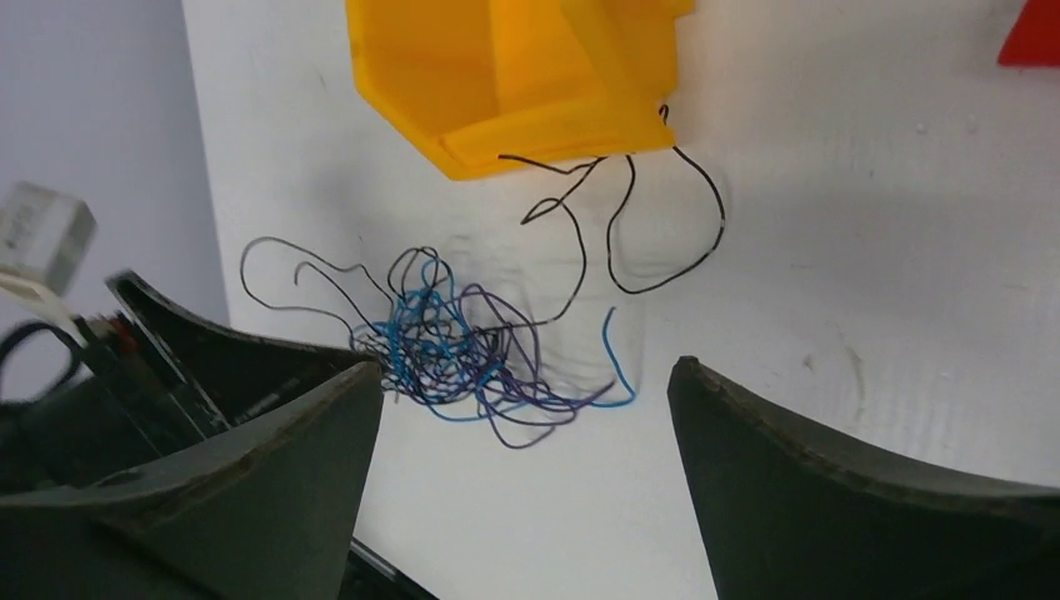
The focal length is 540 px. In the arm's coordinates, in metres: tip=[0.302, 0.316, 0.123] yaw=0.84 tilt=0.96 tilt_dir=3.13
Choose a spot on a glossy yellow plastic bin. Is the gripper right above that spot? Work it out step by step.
Glossy yellow plastic bin: at (535, 80)
Where the gripper would land: (708, 304)
Gap right in the image ≈ -0.094 m
Gap up in the image ≈ 0.100 m
Image right, in the arm's axes = (cos(yaw), sin(yaw)) = (cos(0.84), sin(0.84)) = (0.667, 0.745)
Image up, in the arm's axes = (-sin(yaw), cos(yaw)) = (-0.745, 0.667)
Move = gap right × image right + gap up × image up = -0.094 × (0.667, 0.745) + 0.100 × (-0.745, 0.667) = (-0.137, -0.003) m
Goal = tip + move = (0.302, 0.316) + (-0.137, -0.003) = (0.165, 0.313) m
Length of the move = √((-0.137)² + (-0.003)²) = 0.137 m
Lined up (within 0.02 m)? 0.137 ≥ 0.02, so no
